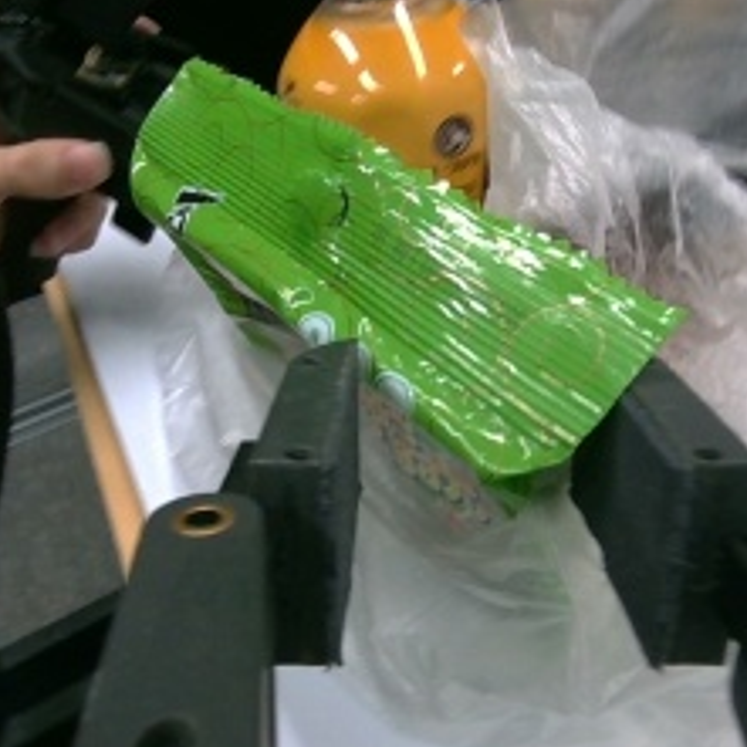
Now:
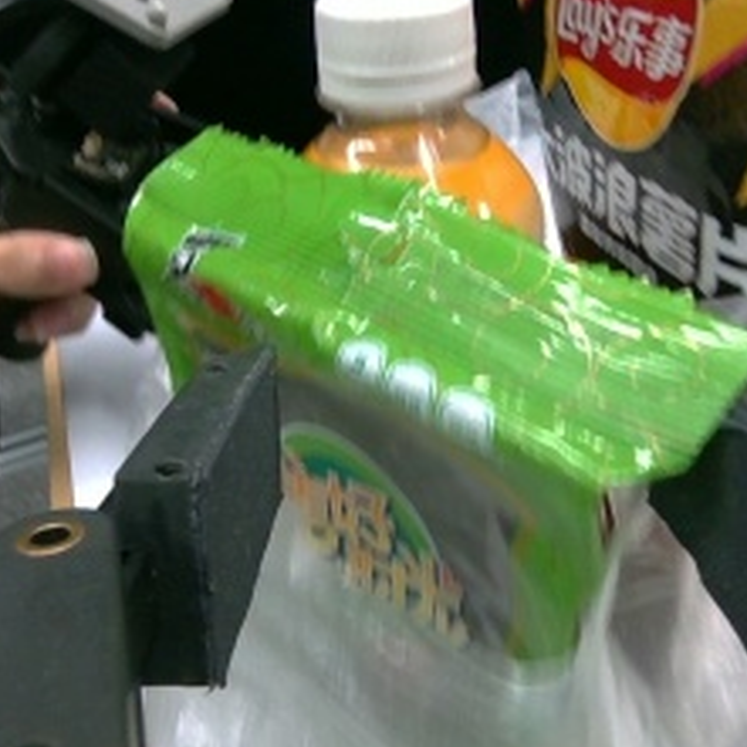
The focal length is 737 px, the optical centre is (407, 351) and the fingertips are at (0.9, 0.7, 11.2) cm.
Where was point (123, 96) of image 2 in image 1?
[118, 5]
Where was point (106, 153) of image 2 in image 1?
[105, 65]
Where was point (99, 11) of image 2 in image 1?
out of view
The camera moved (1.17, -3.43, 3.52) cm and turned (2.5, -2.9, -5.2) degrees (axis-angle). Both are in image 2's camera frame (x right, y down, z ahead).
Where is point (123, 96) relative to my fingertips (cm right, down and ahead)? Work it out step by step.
Same point in image 1: (118, 5)
Lens distortion: small
With the camera's turn undone = (118, 5) rotated by (-2.5, 2.9, 5.2) degrees = (195, 27)
Shift in x = 195 − 123 = 72 px
Pixels from centre = 195 − 407 = -212 px
Depth = (focal length × move right − pixels from centre × move ahead) / shift = (737 × 1.17 − (-212) × 3.52) / 72 = (862.29 − (-746.24)) / 72 = 1608.53 / 72 = 22.3 cm
Right of the camera = (x − centre x) × depth / focal length = (123 − 407) × 22.3 / 737 = -8.6 cm
Down from the camera = (y − centre y) × depth / focal length = (96 − 351) × 22.3 / 737 = -7.7 cm
Offset = (right, down, depth) − fingertips = (-8.6, -7.7, 22.3) − (0.9, 0.7, 11.2) = (-9.5, -8.4, 11.1) cm
If I closed now, would that point be between the fingertips? no
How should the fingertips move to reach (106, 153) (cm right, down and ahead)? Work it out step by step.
Same point in image 1: (105, 65)
Lens distortion: small
With the camera's turn undone = (105, 65) rotated by (-2.5, 2.9, 5.2) degrees = (177, 83)
Shift in x = 177 − 106 = 71 px
Pixels from centre = 177 − 407 = -230 px
Depth = (focal length × move right − pixels from centre × move ahead) / shift = (737 × 1.17 − (-230) × 3.52) / 71 = (862.29 − (-809.6)) / 71 = 1671.89 / 71 = 23.5 cm
Right of the camera = (x − centre x) × depth / focal length = (106 − 407) × 23.5 / 737 = -9.6 cm
Down from the camera = (y − centre y) × depth / focal length = (153 − 351) × 23.5 / 737 = -6.3 cm
Offset = (right, down, depth) − fingertips = (-9.6, -6.3, 23.5) − (0.9, 0.7, 11.2) = (-10.5, -7.0, 12.3) cm
If I closed now, would that point be between the fingertips? no
